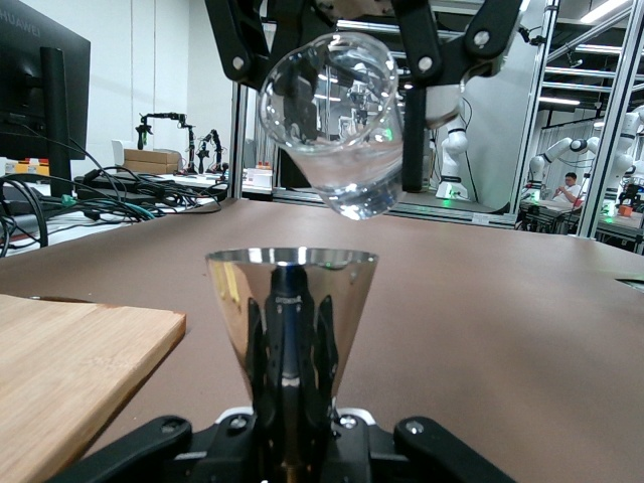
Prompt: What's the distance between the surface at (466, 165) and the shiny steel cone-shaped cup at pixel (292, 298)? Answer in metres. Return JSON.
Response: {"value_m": 2.663}

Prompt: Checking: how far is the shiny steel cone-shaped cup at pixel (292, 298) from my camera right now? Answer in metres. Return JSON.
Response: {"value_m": 0.093}

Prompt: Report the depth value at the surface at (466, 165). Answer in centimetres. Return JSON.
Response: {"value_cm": 253.3}

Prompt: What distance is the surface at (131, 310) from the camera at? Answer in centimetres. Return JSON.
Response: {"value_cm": 33.1}

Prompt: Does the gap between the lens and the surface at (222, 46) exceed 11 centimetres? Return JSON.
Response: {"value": true}

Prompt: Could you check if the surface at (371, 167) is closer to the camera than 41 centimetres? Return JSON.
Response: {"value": true}

